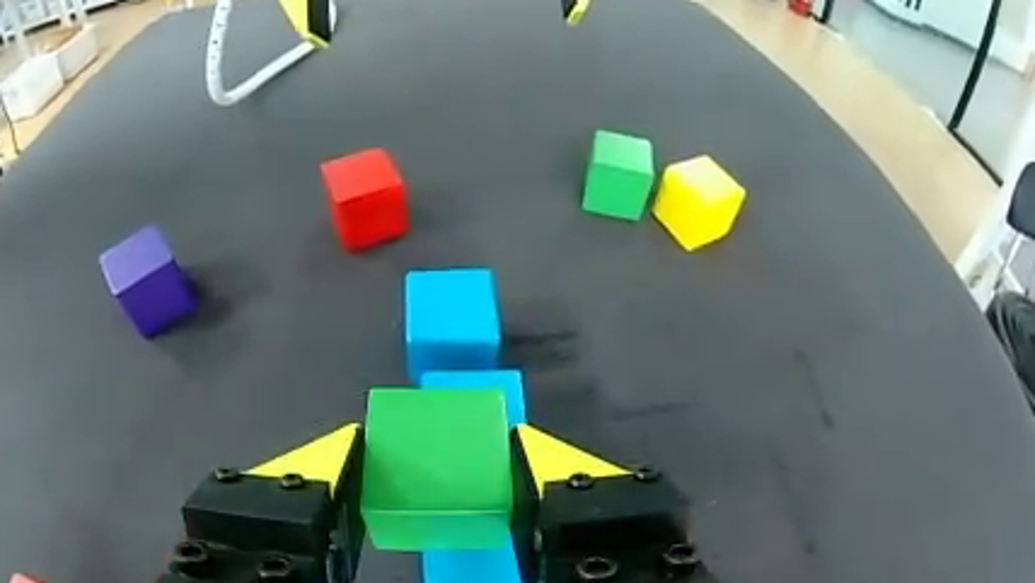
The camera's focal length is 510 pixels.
Which way would a fan aimed from the blue cube at x=448, y=306 at the yellow cube at x=700, y=201 push the air, left or right as seen by the camera?
[A] left
[B] right
Answer: B
Nudge the red cube at x=368, y=192 a little leftward in the picture: are the purple cube at x=141, y=269 and the red cube at x=368, y=192 then closer together or further apart?
[A] further apart
[B] closer together
Answer: B
If someone denied that the red cube at x=368, y=192 is farther from the camera than the green cube at x=436, y=443, would they be wrong or right?
[A] wrong
[B] right
Answer: A
If the picture were mirrored top-to-bottom, would the green cube at x=436, y=443 then sit nearer the bottom edge than the yellow cube at x=700, y=201?
[A] no
[B] yes
Answer: A
Would sliding the blue cube at x=448, y=306 rightward in the image start closing the horizontal gap to the yellow cube at x=700, y=201?
[A] yes
[B] no
Answer: A
If only the right half of the picture were blacked out, would the purple cube at x=141, y=269 be mostly blacked out too?
[A] yes
[B] no
Answer: B
